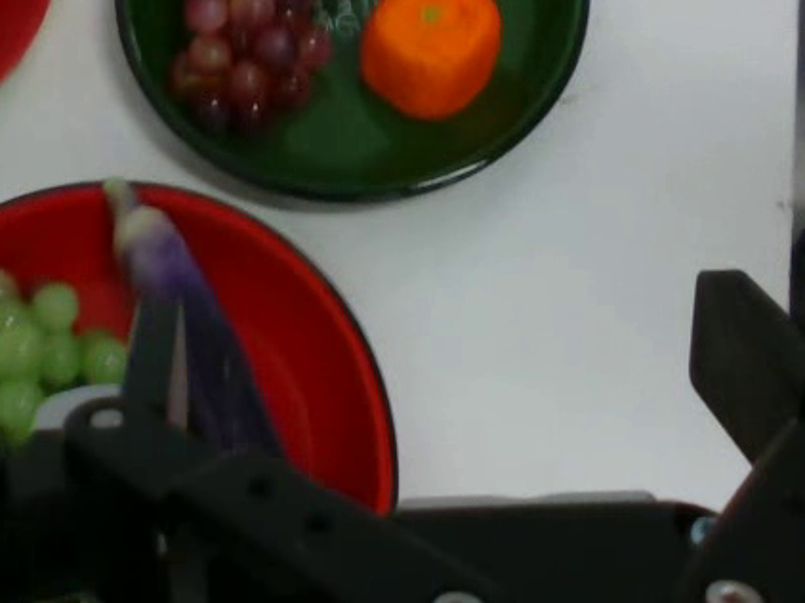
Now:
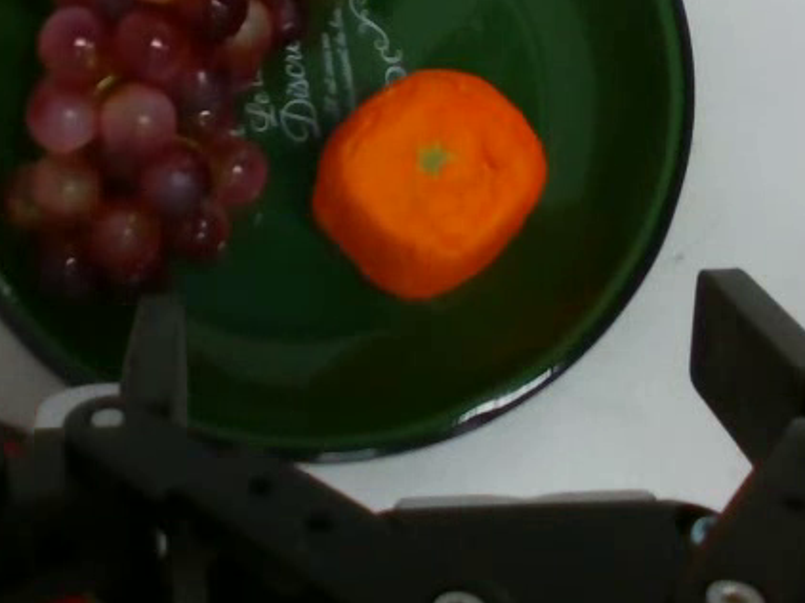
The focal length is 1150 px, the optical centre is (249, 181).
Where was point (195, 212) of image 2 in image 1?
[289, 71]
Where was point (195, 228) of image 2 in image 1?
[289, 81]
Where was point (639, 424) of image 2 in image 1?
[580, 184]
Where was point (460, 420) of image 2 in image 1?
[455, 174]
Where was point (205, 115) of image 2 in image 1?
[289, 14]
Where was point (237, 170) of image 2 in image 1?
[312, 42]
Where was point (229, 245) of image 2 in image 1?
[309, 99]
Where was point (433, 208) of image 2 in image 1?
[434, 41]
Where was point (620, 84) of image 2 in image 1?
out of view
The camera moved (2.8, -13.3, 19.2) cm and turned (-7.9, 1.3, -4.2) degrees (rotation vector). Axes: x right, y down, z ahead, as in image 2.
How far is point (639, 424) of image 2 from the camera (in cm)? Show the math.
In image 1: (580, 184)
Lens distortion: small
With the camera's turn undone = (580, 184) rotated by (7.9, -1.3, 4.2) degrees = (559, 49)
Disparity in y = 49 - 424 = -375 px
Pixels from centre = 49 - 181 = -132 px
Depth = (focal length · move down - pixels from centre · move ahead) / disparity = (1150 · (-13.3) - (-132) · 19.2) / (-375) = (-15295 - (-2534.4)) / (-375) = -12760.6 / (-375) = 34.0 cm
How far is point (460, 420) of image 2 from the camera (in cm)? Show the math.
In image 1: (455, 174)
Lens distortion: small
With the camera's turn undone = (455, 174) rotated by (7.9, -1.3, 4.2) degrees = (436, 29)
Disparity in y = 29 - 420 = -391 px
Pixels from centre = 29 - 181 = -152 px
Depth = (focal length · move down - pixels from centre · move ahead) / disparity = (1150 · (-13.3) - (-152) · 19.2) / (-391) = (-15295 - (-2918.4)) / (-391) = -12376.6 / (-391) = 31.7 cm
